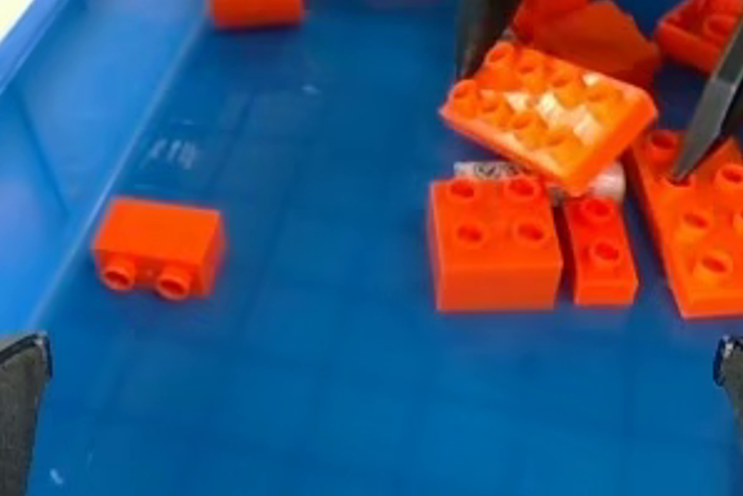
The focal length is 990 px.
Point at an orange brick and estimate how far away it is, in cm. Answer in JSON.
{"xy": [489, 228], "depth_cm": 24.4}
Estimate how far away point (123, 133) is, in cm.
28.8
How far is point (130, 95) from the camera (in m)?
0.289
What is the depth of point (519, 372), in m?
0.237
